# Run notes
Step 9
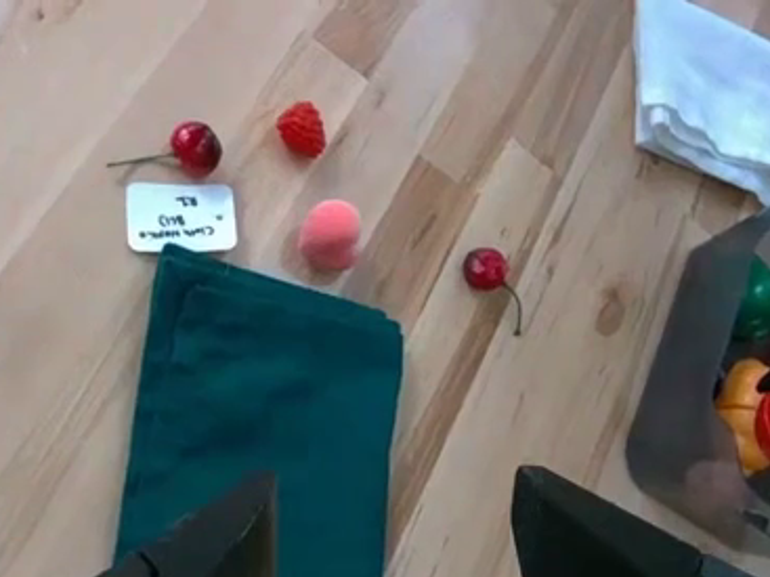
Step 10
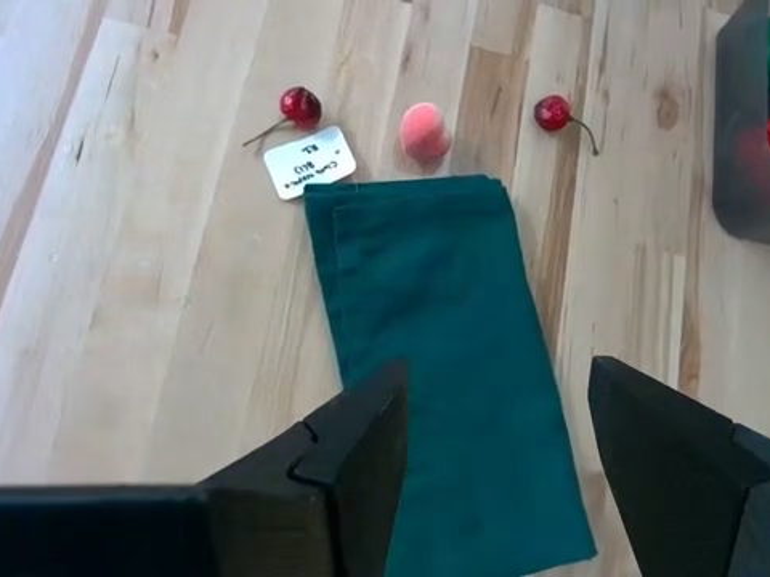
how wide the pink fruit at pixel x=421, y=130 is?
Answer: 2.9 centimetres
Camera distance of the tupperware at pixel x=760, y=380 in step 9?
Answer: 37.2 centimetres
